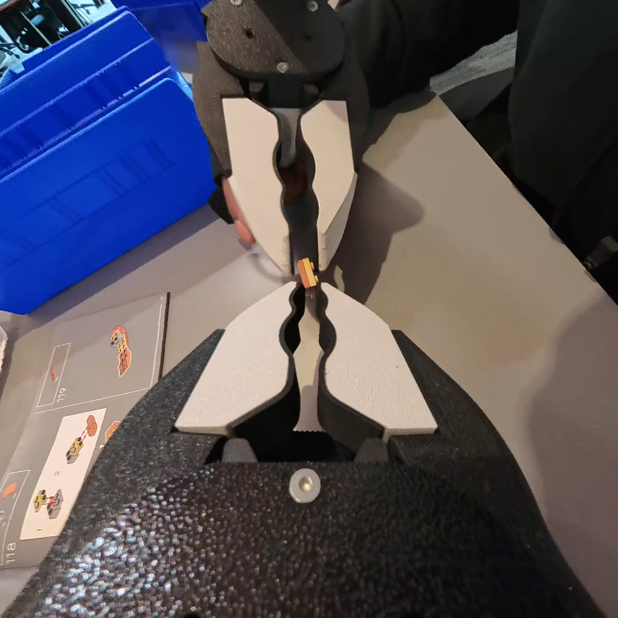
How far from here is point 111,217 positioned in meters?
0.241

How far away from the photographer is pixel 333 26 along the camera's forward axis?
139 mm

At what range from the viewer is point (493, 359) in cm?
15.4

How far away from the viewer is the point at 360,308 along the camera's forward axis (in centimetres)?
10.6

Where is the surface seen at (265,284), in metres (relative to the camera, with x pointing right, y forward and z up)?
(-0.037, 0.217, 0.021)

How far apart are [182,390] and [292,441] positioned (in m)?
0.112

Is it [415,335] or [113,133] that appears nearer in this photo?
[415,335]

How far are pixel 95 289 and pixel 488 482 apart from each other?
0.341m

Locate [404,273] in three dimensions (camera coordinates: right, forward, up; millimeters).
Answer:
(70, 189, 26)

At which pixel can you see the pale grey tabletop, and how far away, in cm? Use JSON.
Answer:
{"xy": [468, 301], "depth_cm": 17.0}

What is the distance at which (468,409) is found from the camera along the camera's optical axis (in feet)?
0.221

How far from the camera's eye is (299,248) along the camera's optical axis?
226 millimetres

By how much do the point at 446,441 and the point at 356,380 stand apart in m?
0.025

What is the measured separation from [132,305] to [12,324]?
6.22 inches

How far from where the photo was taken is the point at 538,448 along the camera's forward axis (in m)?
0.132

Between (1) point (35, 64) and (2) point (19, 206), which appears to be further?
(1) point (35, 64)

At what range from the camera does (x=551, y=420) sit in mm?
135

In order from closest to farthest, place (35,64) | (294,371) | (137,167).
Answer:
(294,371)
(137,167)
(35,64)
